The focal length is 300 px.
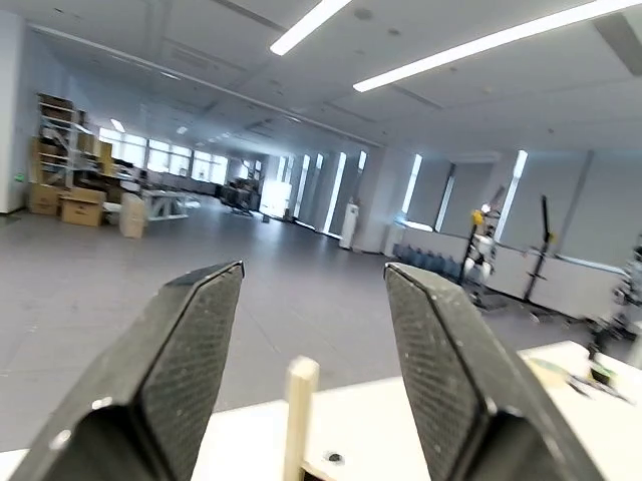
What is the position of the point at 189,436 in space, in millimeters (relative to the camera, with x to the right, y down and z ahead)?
(-27, 37, 63)

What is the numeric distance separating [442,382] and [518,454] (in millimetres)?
16

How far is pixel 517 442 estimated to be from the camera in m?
0.048

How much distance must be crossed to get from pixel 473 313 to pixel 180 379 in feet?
0.202

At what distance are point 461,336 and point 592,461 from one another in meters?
0.025

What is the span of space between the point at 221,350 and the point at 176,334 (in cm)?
2.4

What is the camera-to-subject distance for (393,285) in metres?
0.090

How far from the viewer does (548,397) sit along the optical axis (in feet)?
0.171

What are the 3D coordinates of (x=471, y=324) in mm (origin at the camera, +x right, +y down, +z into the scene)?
(30, 14, 62)

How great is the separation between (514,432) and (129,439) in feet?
0.203

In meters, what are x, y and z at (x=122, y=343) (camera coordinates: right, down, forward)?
(-0.037, 0.016, 0.057)

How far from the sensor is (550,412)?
0.049 m

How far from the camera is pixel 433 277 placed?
77 mm

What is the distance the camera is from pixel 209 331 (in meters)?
0.073

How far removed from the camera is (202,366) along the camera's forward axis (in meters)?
0.070

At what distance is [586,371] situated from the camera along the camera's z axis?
1000mm

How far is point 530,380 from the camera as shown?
0.054 meters

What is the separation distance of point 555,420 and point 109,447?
7.0 cm
